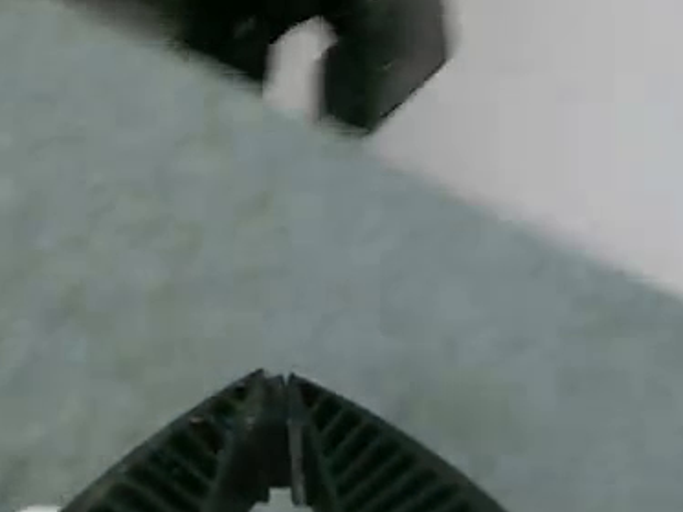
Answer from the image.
The depth of the point at (375, 389) is 0.36 meters.
The point at (663, 21) lies at a distance from the point at (450, 441) of about 0.46 meters.
As the crow flies, the point at (347, 250) to the point at (652, 72) is 0.41 meters.
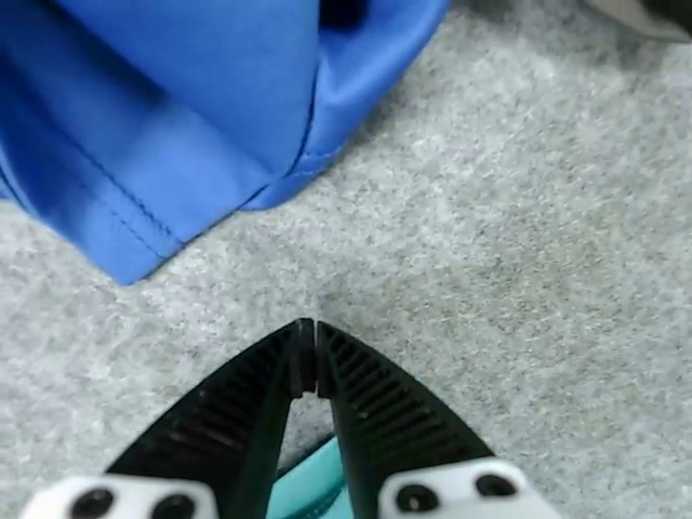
The depth of the blue shirt seen at (163, 108) is 0.11 meters.
The point at (451, 444) lies at a distance from the blue shirt seen at (163, 108) of about 0.09 meters.
As the crow flies, the bench seen at (541, 216) to the point at (600, 316) is 0.04 meters.
